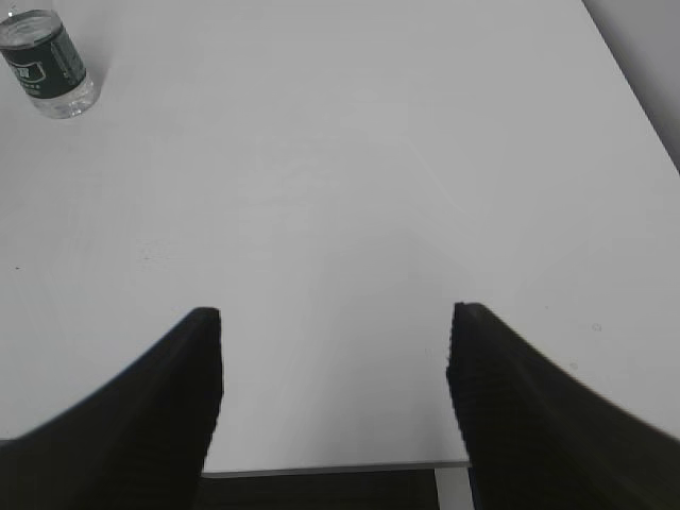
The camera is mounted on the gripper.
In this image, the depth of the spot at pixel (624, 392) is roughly 349mm.
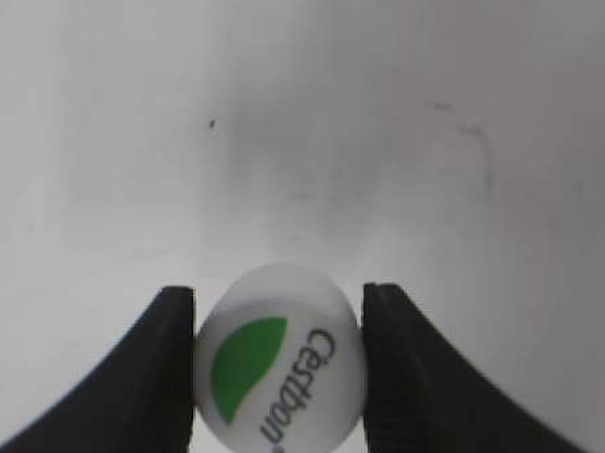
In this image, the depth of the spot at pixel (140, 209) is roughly 156mm.
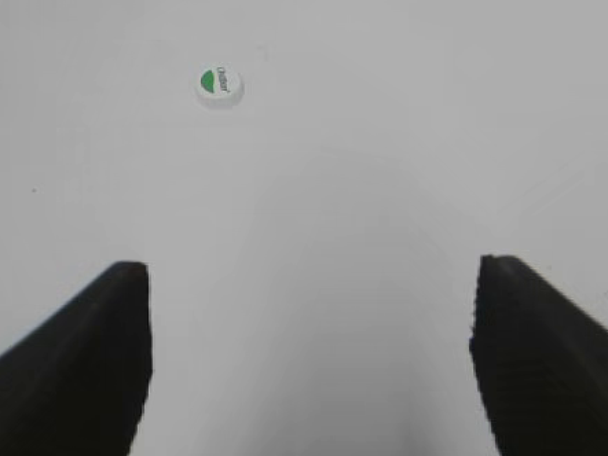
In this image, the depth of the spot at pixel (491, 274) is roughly 110mm.
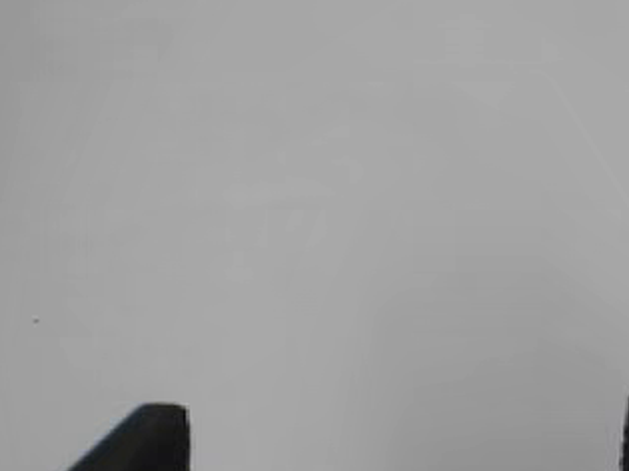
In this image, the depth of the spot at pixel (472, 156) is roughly 457mm.
